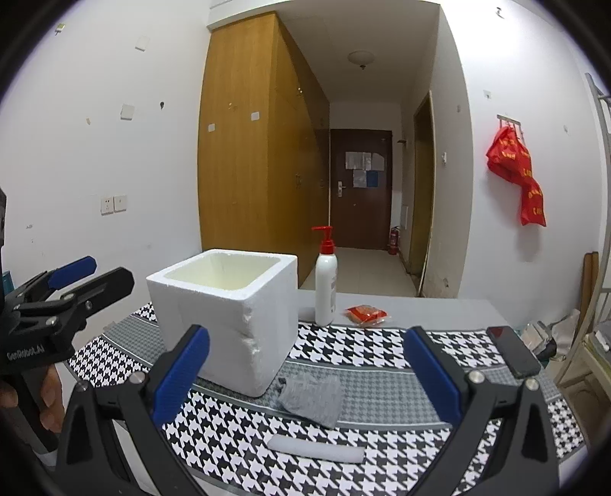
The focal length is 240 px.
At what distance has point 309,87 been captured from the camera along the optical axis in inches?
84.12

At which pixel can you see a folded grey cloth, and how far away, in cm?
(311, 397), 26.5 cm

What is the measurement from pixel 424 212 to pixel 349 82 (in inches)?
79.93

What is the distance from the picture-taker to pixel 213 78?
4.196 feet

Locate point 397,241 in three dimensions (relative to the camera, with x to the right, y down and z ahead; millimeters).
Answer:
(1473, -300, 3565)

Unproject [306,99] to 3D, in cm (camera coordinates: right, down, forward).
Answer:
(1.1, -171.8, 207.1)

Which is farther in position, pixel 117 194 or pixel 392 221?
pixel 392 221

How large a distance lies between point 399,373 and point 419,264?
2685 millimetres

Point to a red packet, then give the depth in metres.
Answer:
[366, 314], 0.459 metres

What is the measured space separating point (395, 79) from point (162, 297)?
3.335 metres

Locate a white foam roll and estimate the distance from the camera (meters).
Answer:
(314, 450), 0.193 meters

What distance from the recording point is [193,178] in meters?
1.502

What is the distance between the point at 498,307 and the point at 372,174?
2944 mm

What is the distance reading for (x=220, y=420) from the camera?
9.30 inches

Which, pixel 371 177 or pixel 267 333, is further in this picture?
pixel 371 177

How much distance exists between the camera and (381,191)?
3.577m

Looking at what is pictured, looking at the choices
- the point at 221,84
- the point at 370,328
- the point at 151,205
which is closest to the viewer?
the point at 370,328

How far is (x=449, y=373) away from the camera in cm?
6.6

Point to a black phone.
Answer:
(513,351)

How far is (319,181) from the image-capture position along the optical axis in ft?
9.877

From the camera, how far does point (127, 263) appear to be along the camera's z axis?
1020 millimetres

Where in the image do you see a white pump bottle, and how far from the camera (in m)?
[325,282], 0.435 m
